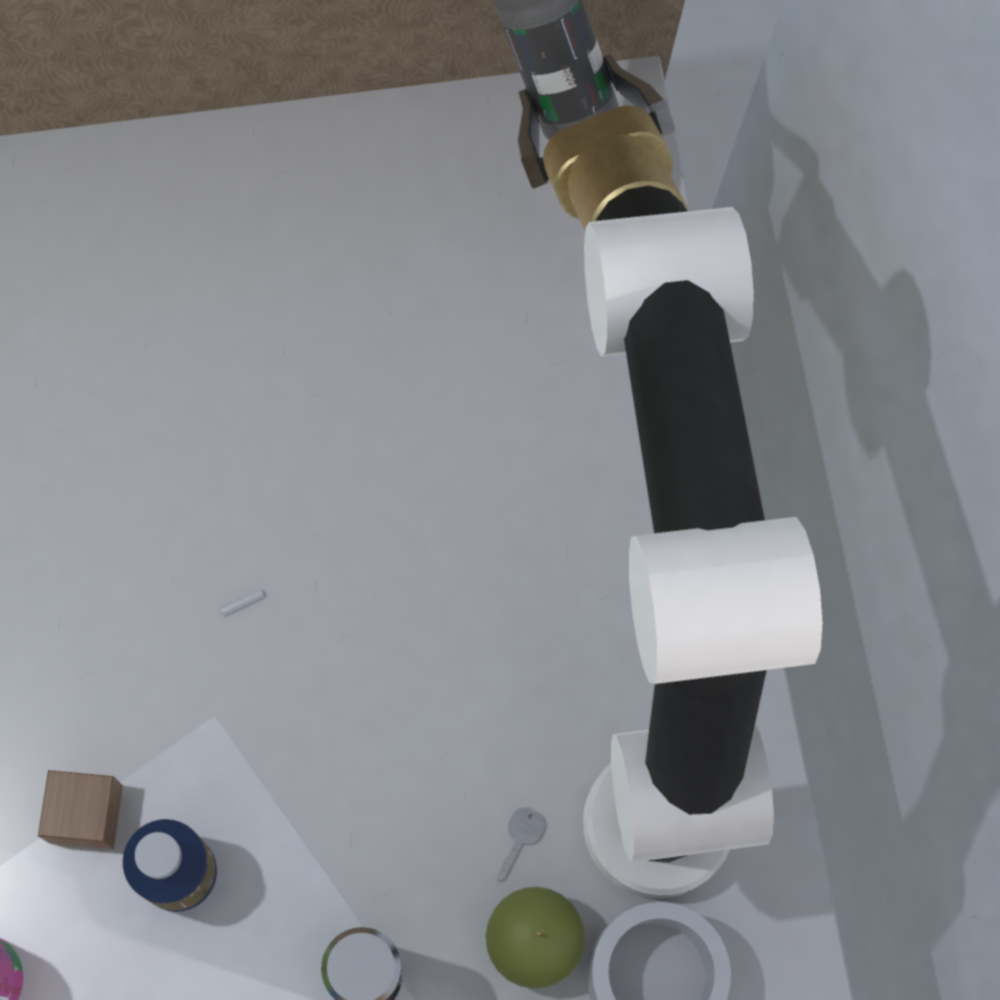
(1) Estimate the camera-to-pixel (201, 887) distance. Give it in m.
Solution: 1.35m
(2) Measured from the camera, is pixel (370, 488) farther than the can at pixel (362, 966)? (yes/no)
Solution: Yes
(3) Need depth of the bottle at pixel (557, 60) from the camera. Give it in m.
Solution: 1.40m
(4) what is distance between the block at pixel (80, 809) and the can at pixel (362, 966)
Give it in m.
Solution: 0.25m
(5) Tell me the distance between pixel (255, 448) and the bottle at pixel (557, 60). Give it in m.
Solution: 0.38m
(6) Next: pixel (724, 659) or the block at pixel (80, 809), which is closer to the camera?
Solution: Pixel (724, 659)
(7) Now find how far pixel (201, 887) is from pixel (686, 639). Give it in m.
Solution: 0.49m
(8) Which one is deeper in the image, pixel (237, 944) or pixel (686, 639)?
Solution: Pixel (237, 944)
